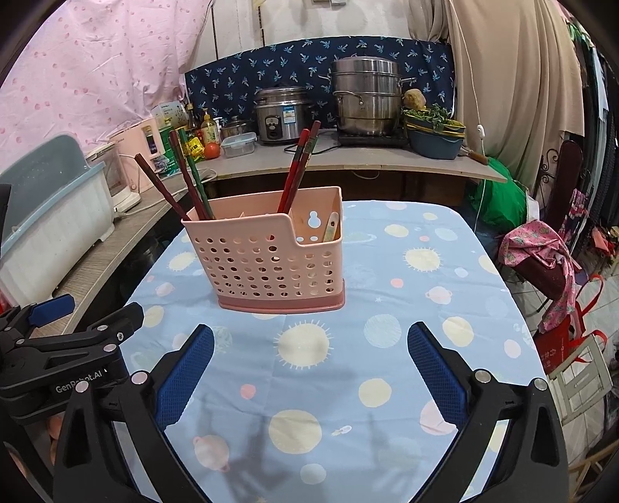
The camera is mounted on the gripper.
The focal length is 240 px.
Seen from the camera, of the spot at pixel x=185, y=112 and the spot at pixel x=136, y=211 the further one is the spot at pixel x=185, y=112.
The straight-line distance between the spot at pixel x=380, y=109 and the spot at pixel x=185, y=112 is 42 in.
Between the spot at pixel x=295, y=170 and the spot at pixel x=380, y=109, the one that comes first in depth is the spot at pixel x=295, y=170.
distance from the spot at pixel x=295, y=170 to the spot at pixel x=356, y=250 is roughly 8 in
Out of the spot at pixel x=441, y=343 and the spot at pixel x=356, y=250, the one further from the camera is the spot at pixel x=356, y=250.
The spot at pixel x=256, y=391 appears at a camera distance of 9 in.
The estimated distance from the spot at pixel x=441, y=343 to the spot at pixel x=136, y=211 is 28 in.
